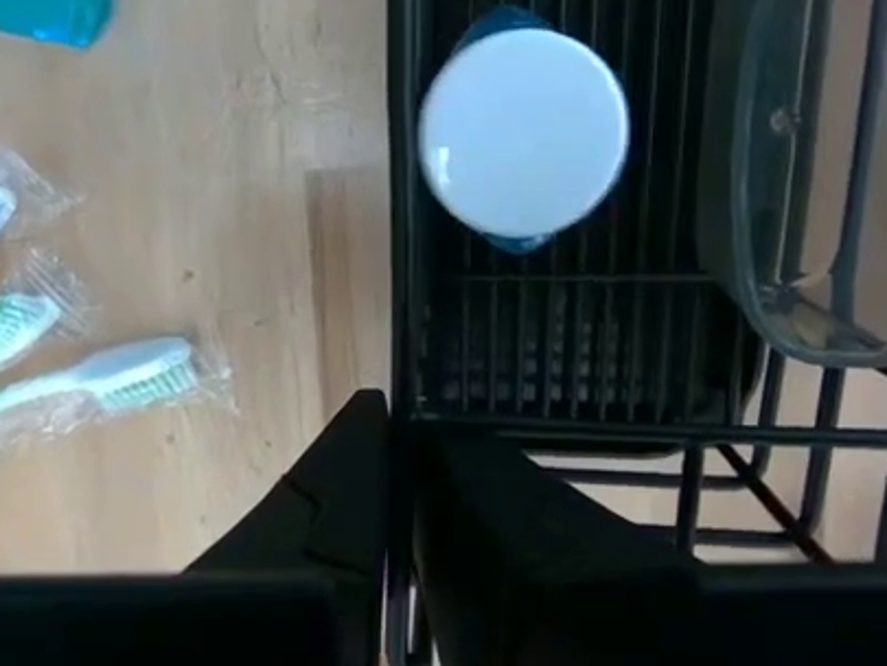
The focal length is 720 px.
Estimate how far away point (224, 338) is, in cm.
19.8
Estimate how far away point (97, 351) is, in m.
0.202
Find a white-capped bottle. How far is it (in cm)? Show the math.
Position in the image: (524, 125)
Endpoints: (464, 222), (582, 45)
Size in the image = sqrt((582 - 464)^2 + (222 - 45)^2) = 213 px
Actual size: about 2.2 cm
Depth = focal length * actual size / size in the image = 720 * 2.2 / 213 = 7.4 cm
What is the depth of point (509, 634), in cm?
6.1
